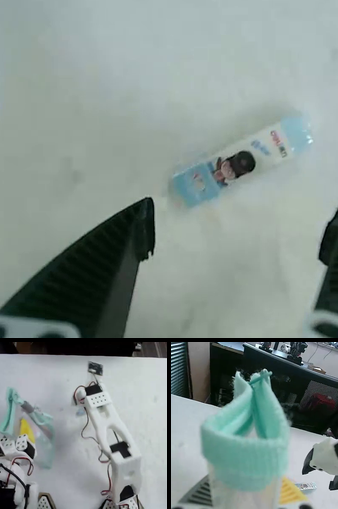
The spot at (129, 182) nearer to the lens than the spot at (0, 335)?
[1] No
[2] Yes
[1] No
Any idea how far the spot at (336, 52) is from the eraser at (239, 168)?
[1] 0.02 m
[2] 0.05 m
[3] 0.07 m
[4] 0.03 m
[3] 0.07 m
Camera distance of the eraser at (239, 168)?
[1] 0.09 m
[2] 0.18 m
[2] 0.18 m
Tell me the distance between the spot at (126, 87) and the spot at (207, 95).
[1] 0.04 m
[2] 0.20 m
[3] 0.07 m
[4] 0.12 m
[1] 0.04 m
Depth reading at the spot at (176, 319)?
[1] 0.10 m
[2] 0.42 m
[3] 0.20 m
[3] 0.20 m
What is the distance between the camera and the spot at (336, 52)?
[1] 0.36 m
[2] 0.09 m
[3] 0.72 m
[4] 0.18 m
[4] 0.18 m
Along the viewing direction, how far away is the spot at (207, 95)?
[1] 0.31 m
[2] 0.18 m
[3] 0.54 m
[2] 0.18 m
